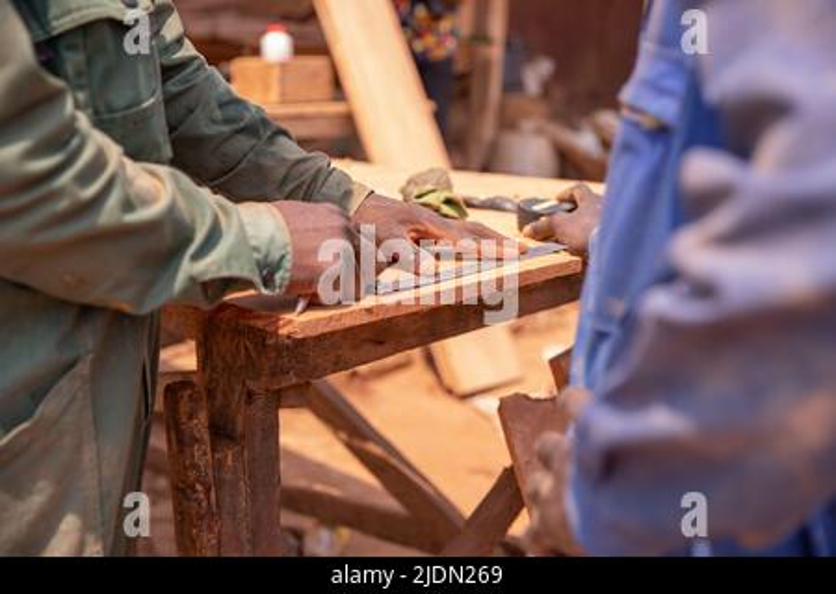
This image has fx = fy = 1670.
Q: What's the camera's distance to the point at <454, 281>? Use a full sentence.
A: Measured from the camera, the point at <454, 281> is 6.2 feet away.
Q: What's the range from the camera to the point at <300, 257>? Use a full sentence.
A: The photo places the point at <300, 257> at a depth of 5.6 feet.
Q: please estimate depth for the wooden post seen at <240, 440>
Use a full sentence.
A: From the lens, the wooden post seen at <240, 440> is about 6.0 feet away.
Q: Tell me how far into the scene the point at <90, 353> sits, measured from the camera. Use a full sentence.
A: From the lens, the point at <90, 353> is about 5.3 feet away.
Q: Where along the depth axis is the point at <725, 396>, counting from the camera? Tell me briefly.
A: The point at <725, 396> sits 4.3 feet from the camera.
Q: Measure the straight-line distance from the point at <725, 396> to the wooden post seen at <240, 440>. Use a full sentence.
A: The vector from the point at <725, 396> to the wooden post seen at <240, 440> has a length of 2.3 feet.
